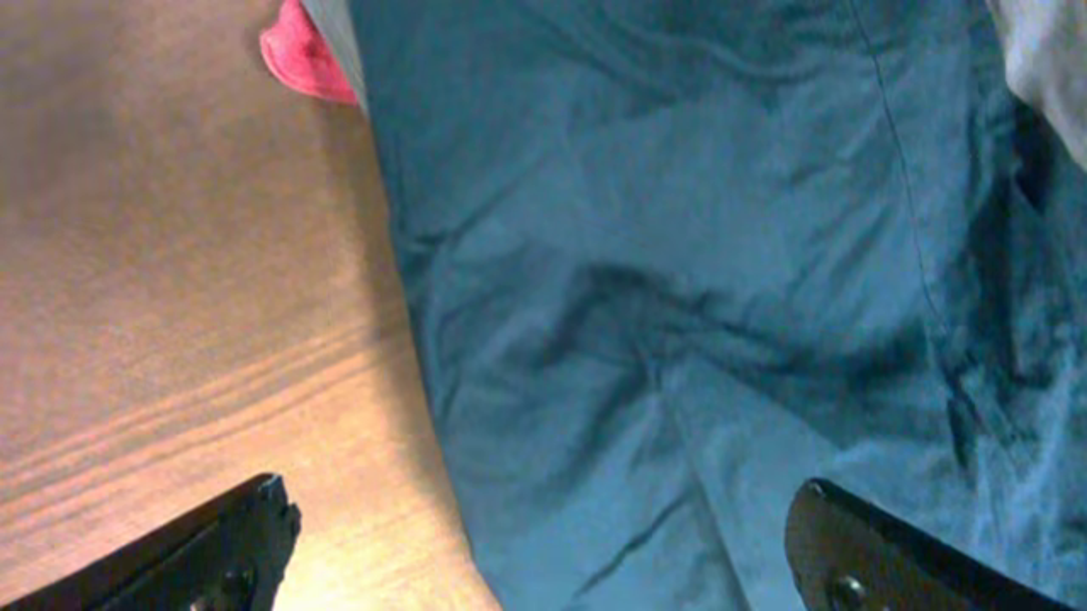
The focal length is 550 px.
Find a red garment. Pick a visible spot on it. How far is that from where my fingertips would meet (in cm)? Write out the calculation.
Where the fingertips would meet: pixel (537, 505), depth ~ 9.5 cm
Red garment: pixel (299, 60), depth ~ 24.7 cm
Forward = object depth - fingertip depth = 24.7 - 9.5 = 15.2 cm
Right of the fingertips ~ -10.8 cm
Down from the fingertips ~ -14.5 cm
Total distance = sqrt(forward**2 + right**2 + down**2) = sqrt(15.2**2 + (-10.8)**2 + (-14.5)**2) = 23.6 cm
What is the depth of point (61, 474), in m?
0.267
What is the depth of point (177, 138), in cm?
26.2
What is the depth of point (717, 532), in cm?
20.2
